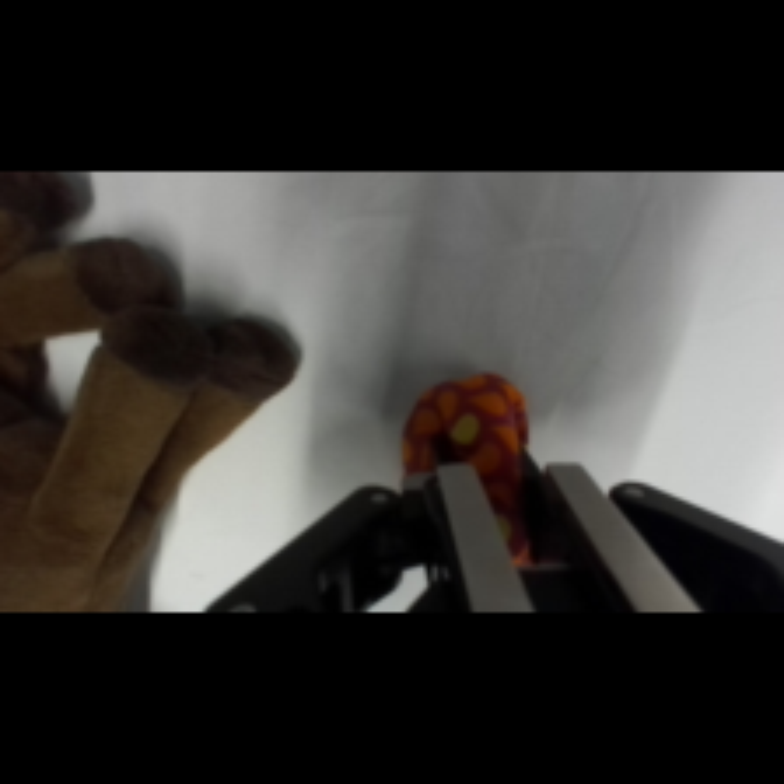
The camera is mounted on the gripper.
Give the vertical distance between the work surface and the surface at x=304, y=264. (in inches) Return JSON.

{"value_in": 0.0}

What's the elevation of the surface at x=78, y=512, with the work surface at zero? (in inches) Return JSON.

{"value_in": 1.8}

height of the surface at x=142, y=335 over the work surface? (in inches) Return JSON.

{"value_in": 1.4}

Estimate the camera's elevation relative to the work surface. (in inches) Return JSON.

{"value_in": 6.1}

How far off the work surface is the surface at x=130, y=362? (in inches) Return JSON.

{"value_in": 1.5}

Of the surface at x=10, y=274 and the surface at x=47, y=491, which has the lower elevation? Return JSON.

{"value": "surface at x=10, y=274"}

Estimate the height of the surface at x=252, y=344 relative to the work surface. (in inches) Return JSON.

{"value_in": 0.7}

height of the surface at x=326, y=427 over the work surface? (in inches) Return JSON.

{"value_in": 0.0}

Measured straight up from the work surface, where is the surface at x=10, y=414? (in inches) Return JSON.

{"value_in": 0.7}

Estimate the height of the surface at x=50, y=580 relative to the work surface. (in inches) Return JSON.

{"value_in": 1.9}

